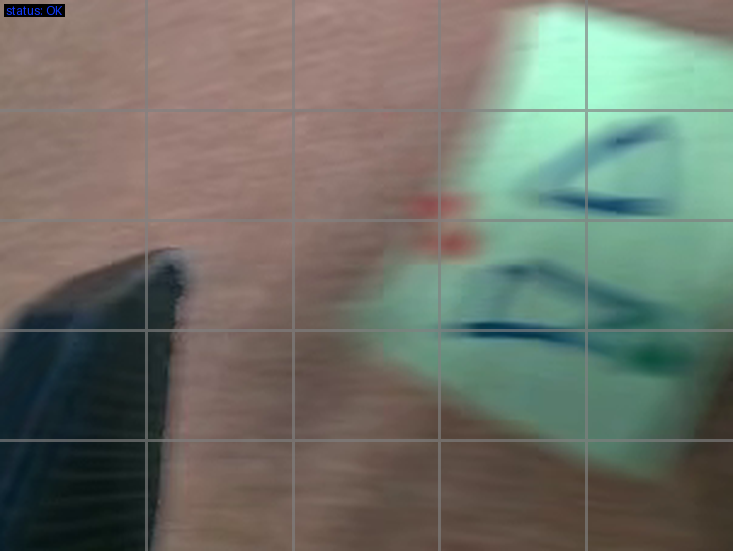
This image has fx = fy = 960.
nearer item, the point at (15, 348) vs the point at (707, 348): the point at (15, 348)
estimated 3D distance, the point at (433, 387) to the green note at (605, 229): 4 cm
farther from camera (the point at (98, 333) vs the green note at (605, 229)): the green note at (605, 229)
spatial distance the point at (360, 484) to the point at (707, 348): 5 cm
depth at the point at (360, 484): 14 cm
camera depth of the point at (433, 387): 15 cm
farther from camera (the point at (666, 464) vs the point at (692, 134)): the point at (692, 134)
